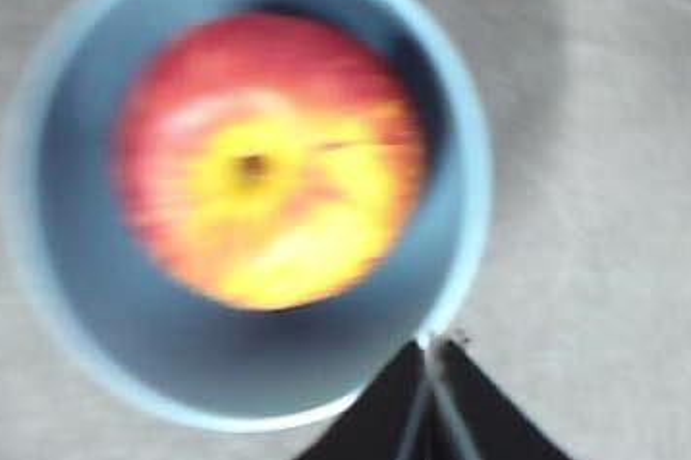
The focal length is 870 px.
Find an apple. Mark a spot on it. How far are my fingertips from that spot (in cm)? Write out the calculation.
Where the fingertips would meet: pixel (433, 360), depth ≈ 13.4 cm
Apple: pixel (267, 161), depth ≈ 20.7 cm
Forward = object depth − fingertip depth = 20.7 − 13.4 = 7.3 cm
Right of the fingertips ≈ -4.0 cm
Down from the fingertips ≈ -3.3 cm
Total distance = √(forward² + right² + down²) = √(7.3² + (-4.0)² + (-3.3)²) = 9.0 cm
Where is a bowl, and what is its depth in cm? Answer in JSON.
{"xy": [197, 360], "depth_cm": 23.6}
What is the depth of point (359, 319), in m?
0.243
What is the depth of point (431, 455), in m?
0.119
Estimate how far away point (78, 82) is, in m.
0.232
